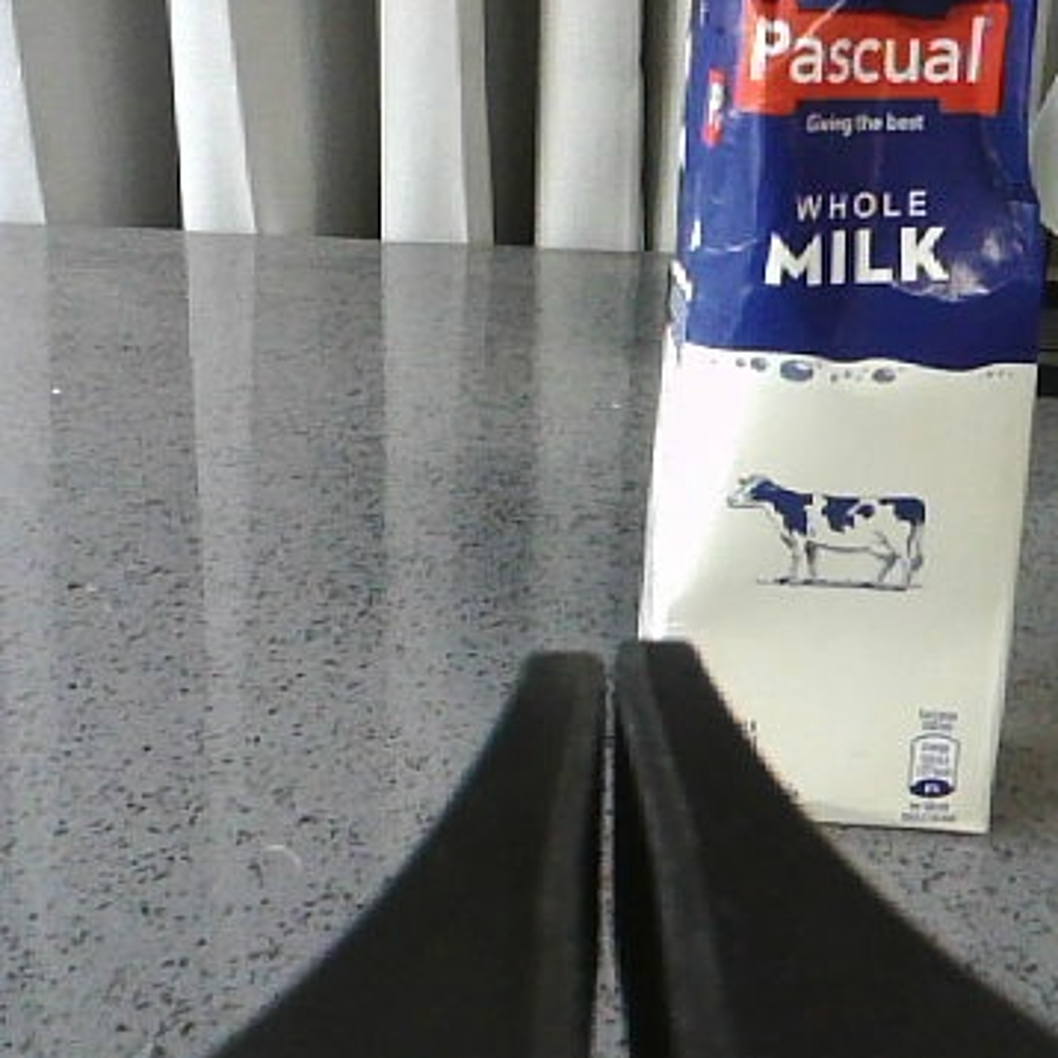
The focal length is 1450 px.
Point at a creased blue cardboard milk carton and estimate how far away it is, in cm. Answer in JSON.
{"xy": [852, 359], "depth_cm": 26.6}
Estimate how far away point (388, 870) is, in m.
0.294
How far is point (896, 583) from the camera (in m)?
0.284
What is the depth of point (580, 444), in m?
0.515
